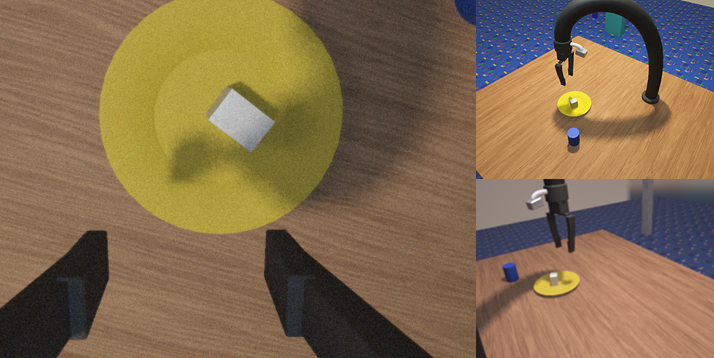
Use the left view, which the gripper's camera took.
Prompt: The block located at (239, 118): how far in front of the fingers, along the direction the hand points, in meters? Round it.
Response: Approximately 0.09 m.

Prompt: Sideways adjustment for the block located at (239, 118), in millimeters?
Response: It comes to 33 mm right.

